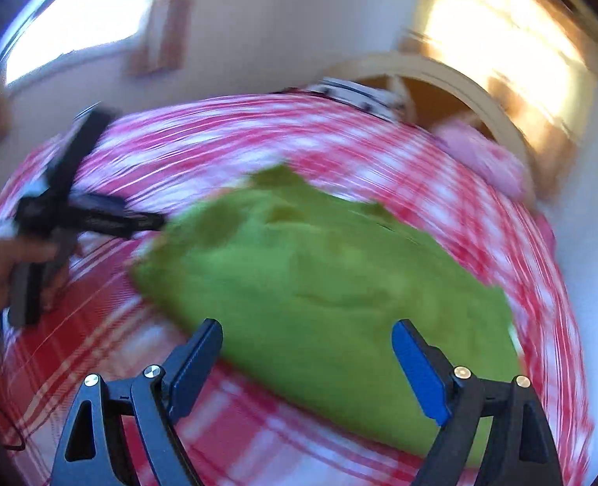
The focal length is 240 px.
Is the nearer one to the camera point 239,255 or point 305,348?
point 305,348

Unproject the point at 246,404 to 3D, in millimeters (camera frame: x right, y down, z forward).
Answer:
(-36, 108, 132)

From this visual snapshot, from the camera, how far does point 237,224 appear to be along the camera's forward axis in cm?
22.2

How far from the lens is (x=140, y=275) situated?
180 mm

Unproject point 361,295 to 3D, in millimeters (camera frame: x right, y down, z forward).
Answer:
(52, 44, 194)

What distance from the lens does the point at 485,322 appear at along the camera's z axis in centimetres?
21.6

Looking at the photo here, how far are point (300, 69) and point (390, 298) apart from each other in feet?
6.862

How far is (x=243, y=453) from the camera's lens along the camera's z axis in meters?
0.104

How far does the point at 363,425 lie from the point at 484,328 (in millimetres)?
199

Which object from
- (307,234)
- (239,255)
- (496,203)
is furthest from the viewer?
(496,203)

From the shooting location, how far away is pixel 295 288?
0.184 meters

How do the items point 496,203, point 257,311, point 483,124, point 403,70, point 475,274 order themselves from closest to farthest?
point 257,311 → point 475,274 → point 496,203 → point 483,124 → point 403,70

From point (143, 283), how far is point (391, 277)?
238mm

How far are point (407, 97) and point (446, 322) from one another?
5.433 feet

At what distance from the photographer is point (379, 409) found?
125mm

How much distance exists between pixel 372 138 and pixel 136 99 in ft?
4.609

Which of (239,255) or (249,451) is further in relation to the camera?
(239,255)

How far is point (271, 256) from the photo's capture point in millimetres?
202

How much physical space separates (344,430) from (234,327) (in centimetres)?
10.9

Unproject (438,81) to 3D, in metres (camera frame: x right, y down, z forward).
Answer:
(0.903, -1.090, 1.116)

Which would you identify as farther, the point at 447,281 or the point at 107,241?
the point at 447,281

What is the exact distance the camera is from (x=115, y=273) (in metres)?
0.182

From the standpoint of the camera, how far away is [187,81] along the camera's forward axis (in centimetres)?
124.4
